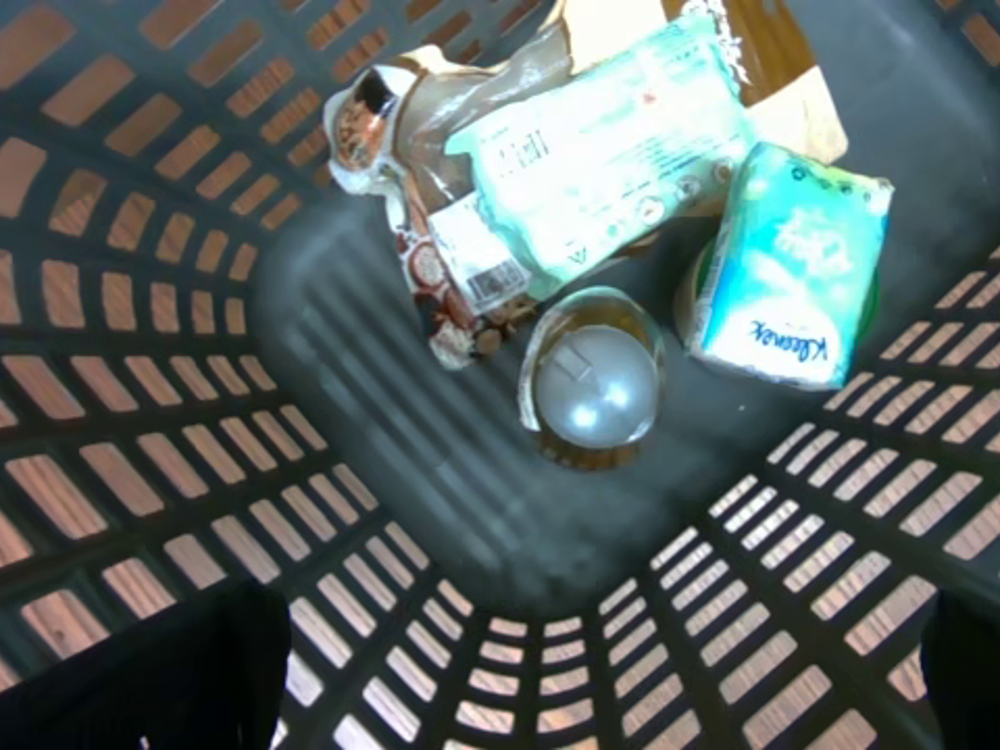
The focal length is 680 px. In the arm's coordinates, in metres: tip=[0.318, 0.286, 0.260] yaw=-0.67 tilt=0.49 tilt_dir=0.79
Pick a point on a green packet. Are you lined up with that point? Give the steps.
Green packet: pixel (617, 148)
Going straight down, the gripper lands at: (565, 461)
Offset right in the picture ≈ 0.020 m
Offset up in the picture ≈ 0.136 m
Picture right, in the arm's axes = (cos(yaw), sin(yaw)) = (cos(-0.67), sin(-0.67)) = (0.784, -0.621)
Picture up, in the arm's axes = (-sin(yaw), cos(yaw)) = (0.621, 0.784)
Move = offset right × picture right + offset up × picture up = 0.020 × (0.784, -0.621) + 0.136 × (0.621, 0.784) = (0.100, 0.094) m
Goal = tip + move = (0.318, 0.286) + (0.100, 0.094) = (0.418, 0.380) m
Distance to move = √(0.100² + 0.094²) = 0.137 m
Lined up (within 0.02 m)? 0.137 ≥ 0.02, so no
